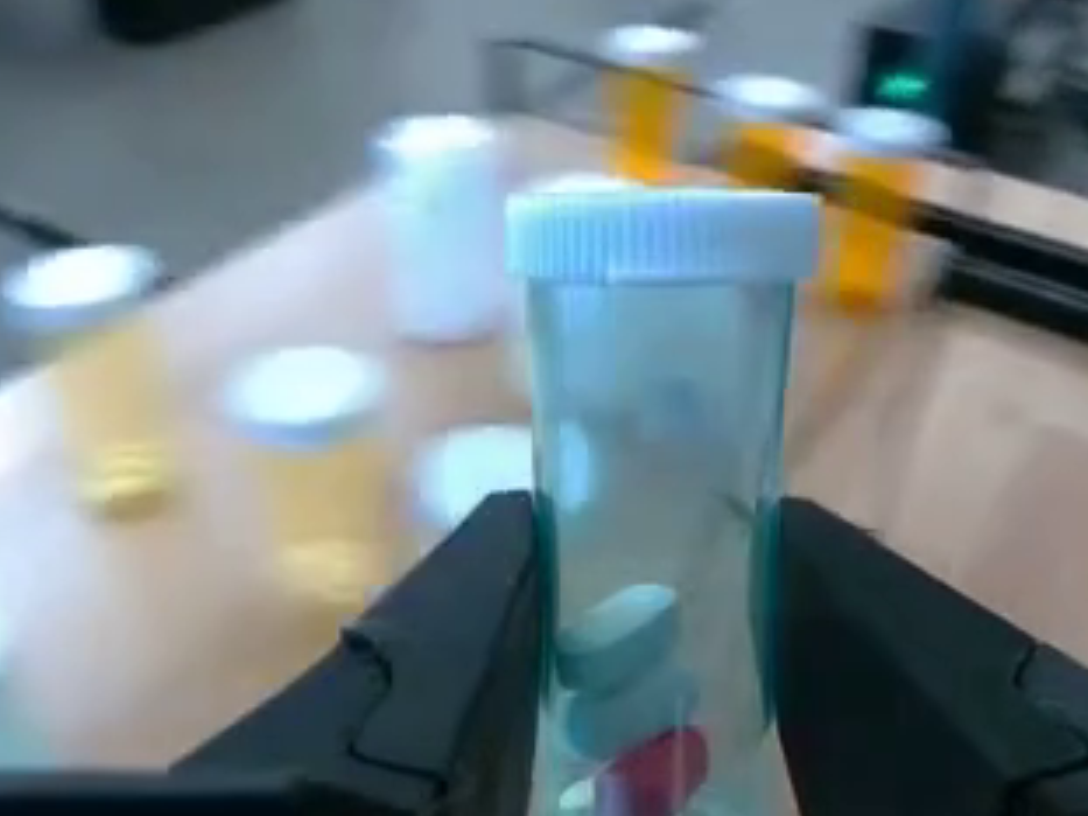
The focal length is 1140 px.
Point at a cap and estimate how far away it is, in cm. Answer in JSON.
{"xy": [655, 236], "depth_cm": 8.9}
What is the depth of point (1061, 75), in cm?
245.0
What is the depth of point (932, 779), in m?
0.07
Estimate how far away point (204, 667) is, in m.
0.24
